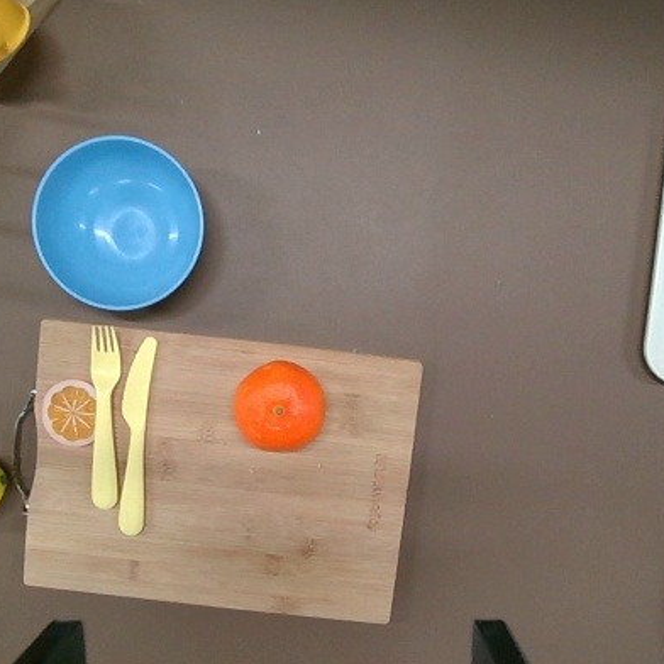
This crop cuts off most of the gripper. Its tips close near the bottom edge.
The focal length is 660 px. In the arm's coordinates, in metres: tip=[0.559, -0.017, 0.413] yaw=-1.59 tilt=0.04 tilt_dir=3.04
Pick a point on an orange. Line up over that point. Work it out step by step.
Orange: pixel (280, 397)
Where the gripper would land: (311, 408)
Error right in the picture ≈ -0.024 m
Error up in the picture ≈ 0.010 m
Picture right, in the arm's axes = (cos(yaw), sin(yaw)) = (cos(-1.59), sin(-1.59)) = (-0.019, -1.000)
Picture up, in the arm's axes = (-sin(yaw), cos(yaw)) = (1.000, -0.019)
Move = error right * picture right + error up * picture up = -0.024 * (-0.019, -1.000) + 0.010 * (1.000, -0.019) = (0.010, 0.024) m
Target = tip + move = (0.559, -0.017) + (0.010, 0.024) = (0.569, 0.007) m
Distance to move = sqrt(0.010^2 + 0.024^2) = 0.026 m
Lined up to begin with (within 0.02 m)? 0.026 >= 0.02, so no
